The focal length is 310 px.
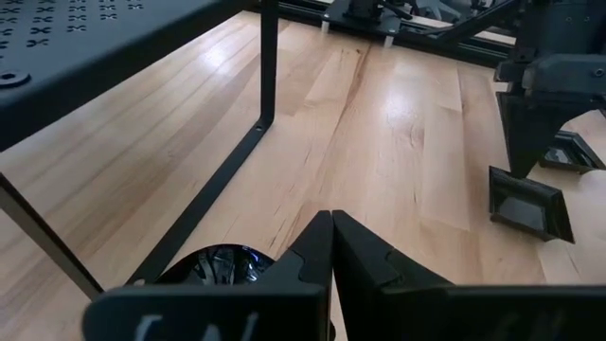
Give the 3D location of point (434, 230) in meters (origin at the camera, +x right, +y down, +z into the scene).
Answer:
(0.102, 0.045, 0.242)

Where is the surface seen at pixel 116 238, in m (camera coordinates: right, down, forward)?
(-0.128, 0.044, 0.206)

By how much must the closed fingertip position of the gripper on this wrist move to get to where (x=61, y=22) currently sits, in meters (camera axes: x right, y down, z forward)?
(-0.107, -0.079, 0.011)

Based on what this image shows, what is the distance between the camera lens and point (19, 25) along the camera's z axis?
115 mm

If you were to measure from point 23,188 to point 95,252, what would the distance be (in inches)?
3.44

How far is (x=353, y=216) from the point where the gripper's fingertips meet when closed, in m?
0.137

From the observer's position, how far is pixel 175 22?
0.446 feet

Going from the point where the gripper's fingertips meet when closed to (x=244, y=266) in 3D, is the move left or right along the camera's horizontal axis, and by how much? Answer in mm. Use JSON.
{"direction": "left", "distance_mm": 45}

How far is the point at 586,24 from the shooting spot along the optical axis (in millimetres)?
207

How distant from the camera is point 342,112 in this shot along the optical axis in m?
0.345

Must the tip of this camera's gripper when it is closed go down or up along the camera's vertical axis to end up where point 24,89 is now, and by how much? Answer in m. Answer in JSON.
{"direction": "up", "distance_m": 0.044}

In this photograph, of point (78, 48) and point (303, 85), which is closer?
point (78, 48)

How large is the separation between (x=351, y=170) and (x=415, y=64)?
27.0 cm

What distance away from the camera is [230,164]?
0.267 m

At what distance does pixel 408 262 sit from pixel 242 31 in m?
0.484

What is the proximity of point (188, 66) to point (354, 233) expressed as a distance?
366 mm

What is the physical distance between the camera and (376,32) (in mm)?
482

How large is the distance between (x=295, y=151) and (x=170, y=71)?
19.9 cm

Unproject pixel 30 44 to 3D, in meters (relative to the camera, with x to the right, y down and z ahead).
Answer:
(-0.096, -0.045, 0.107)

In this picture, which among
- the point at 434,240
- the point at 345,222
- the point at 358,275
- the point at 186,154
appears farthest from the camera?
the point at 186,154

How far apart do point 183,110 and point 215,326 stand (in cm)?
31.4

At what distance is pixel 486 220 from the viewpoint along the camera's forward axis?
256 millimetres

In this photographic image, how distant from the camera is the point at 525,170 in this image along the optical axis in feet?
0.876

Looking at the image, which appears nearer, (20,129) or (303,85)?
(20,129)

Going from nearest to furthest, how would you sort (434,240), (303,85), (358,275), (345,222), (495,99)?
1. (358,275)
2. (345,222)
3. (434,240)
4. (303,85)
5. (495,99)

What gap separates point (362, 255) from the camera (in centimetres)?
7.1
